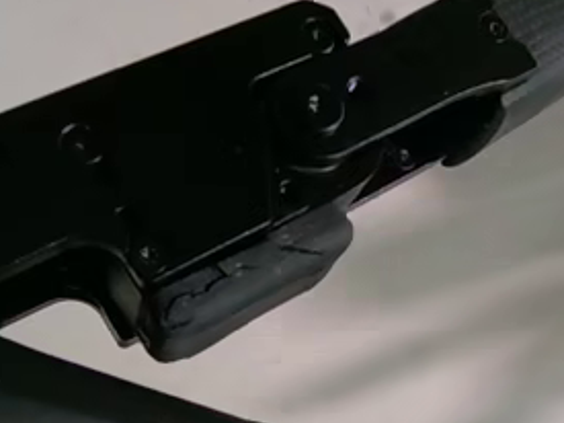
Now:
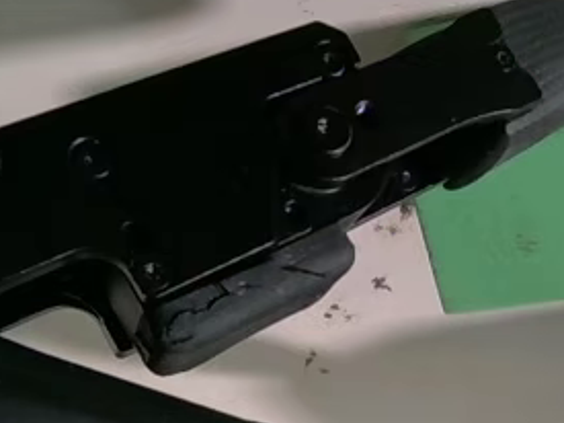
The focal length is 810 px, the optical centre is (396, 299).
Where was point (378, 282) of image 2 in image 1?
out of view
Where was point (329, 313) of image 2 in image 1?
hidden
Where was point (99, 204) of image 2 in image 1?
on the gripper
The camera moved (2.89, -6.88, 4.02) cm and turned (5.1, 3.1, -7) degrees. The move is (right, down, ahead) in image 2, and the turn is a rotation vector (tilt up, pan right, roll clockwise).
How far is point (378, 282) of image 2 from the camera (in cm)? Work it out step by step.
Same point in image 1: out of view, so can't triangulate
Estimated depth ≈ 23.5 cm
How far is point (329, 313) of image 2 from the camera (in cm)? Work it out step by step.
Same point in image 1: hidden, so can't triangulate
Estimated depth ≈ 24.4 cm
